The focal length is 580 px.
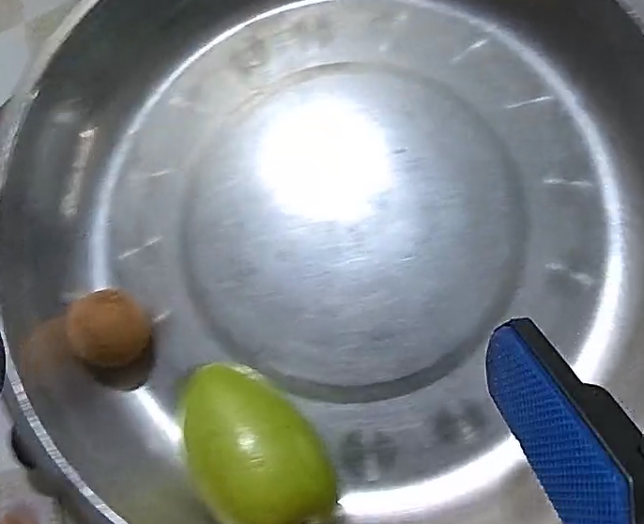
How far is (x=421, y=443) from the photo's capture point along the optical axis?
17.0 cm

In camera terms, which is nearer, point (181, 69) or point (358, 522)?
point (358, 522)

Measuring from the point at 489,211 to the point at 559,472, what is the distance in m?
0.109

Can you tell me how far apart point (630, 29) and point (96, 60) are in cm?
18.5

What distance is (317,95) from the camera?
19.5cm

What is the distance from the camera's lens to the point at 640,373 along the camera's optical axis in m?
0.150

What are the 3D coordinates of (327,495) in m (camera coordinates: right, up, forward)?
(0.003, -0.062, 0.145)

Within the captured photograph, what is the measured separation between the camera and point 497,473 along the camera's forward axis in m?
0.162

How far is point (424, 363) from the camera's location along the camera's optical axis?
0.175m

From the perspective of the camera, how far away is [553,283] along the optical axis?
17.5 centimetres

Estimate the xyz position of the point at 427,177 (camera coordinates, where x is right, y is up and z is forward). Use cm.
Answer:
(3.5, 2.7, 18.6)

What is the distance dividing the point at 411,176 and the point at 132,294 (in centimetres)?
10.1

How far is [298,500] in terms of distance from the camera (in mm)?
140

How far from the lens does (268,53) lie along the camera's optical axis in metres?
0.200

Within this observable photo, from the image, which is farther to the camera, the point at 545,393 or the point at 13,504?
the point at 13,504

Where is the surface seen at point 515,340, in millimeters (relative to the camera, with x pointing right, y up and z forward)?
(37, -16, 106)

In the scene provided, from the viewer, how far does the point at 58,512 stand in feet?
0.577

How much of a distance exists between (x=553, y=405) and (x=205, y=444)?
0.093 meters

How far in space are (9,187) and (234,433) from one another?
0.355 feet

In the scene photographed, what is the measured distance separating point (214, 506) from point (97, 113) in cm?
13.9

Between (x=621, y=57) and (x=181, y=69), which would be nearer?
(x=621, y=57)

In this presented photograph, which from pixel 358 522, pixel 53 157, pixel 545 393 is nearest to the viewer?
pixel 545 393

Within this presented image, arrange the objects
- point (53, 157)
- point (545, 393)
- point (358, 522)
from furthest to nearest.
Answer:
point (53, 157) → point (358, 522) → point (545, 393)
